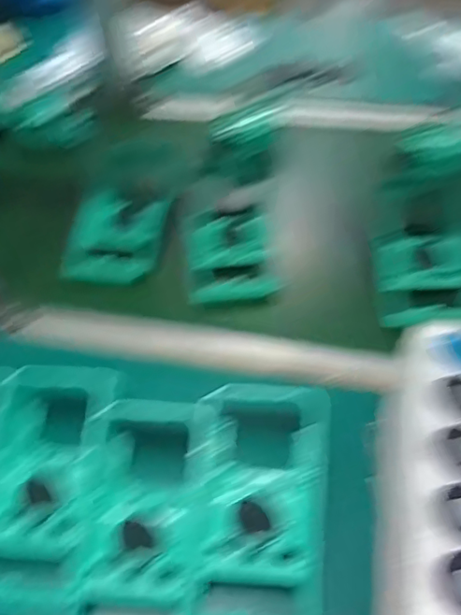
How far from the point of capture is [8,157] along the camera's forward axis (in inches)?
29.51

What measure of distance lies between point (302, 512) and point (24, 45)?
0.945 meters

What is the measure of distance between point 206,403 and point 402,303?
0.240 metres

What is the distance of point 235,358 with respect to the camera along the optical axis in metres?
0.537

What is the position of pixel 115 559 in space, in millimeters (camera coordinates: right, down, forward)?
(-80, 174, 366)

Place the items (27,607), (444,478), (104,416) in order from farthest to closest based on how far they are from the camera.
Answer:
(104,416) > (27,607) > (444,478)

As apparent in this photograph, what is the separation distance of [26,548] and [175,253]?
0.361 metres

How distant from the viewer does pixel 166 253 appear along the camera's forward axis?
2.110 feet

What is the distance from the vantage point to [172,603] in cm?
34.5

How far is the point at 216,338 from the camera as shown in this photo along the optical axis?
1.782ft

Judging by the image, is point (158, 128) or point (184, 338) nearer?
point (184, 338)

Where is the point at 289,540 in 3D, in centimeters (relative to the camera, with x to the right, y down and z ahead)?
(4.0, 16.1, 37.5)

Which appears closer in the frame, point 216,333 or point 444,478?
point 444,478

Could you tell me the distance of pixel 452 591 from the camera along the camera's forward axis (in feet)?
0.870

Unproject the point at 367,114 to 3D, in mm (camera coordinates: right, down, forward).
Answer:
(175, -241, 827)

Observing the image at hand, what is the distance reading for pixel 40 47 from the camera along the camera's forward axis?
1.020m

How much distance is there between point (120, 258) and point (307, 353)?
0.749 feet

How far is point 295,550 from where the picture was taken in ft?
1.214

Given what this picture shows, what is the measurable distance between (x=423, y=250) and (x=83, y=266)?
348 millimetres

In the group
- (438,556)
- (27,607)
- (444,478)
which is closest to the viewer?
(438,556)

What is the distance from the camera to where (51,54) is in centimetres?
100.2

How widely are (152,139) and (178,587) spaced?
1.854 ft

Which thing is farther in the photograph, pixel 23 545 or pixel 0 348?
pixel 0 348
